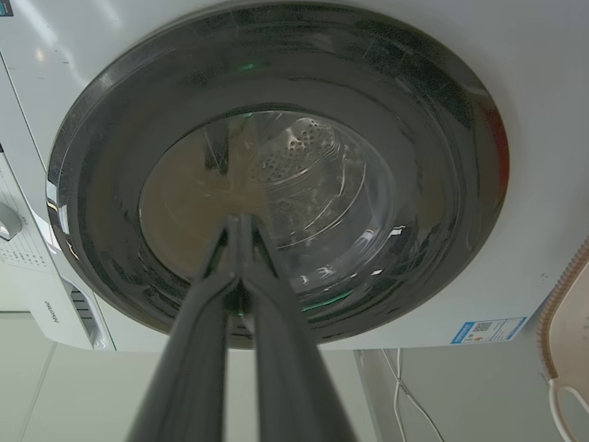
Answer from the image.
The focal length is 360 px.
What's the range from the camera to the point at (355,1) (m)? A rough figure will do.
about 0.30 metres
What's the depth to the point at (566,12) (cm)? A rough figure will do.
about 35 centimetres
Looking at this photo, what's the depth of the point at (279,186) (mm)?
about 455 millimetres
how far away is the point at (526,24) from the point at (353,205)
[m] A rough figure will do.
about 0.24 metres
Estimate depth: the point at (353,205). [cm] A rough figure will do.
about 47 centimetres
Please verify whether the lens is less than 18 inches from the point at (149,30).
yep
